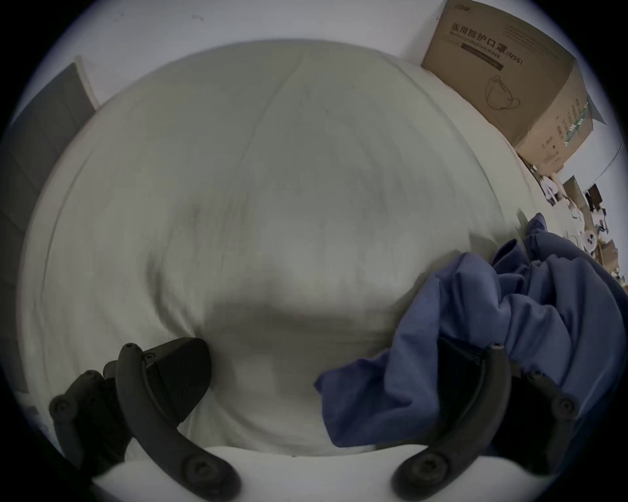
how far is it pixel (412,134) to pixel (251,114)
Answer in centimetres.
14.7 centimetres

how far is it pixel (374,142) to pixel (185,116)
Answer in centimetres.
19.2 centimetres

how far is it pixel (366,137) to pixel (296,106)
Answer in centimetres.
7.0 centimetres

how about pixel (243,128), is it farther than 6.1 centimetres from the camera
yes

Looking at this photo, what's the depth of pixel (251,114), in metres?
0.128 metres

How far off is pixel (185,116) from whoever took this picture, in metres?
0.130 metres

